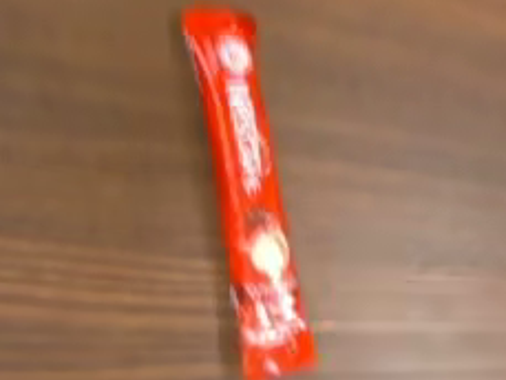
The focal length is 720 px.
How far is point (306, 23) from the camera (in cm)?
33.6
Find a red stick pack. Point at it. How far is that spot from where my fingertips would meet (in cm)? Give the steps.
Where the fingertips would meet: at (259, 371), depth ≈ 9.5 cm
Red stick pack: at (277, 339), depth ≈ 29.0 cm
Ahead = object depth - fingertip depth = 29.0 - 9.5 = 19.5 cm
Right of the fingertips ≈ 0.5 cm
Down from the fingertips ≈ 5.6 cm
Distance = √(ahead² + right² + down²) = √(19.5² + 0.5² + 5.6²) = 20.3 cm
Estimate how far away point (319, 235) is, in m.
0.318
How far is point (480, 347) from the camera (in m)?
0.348
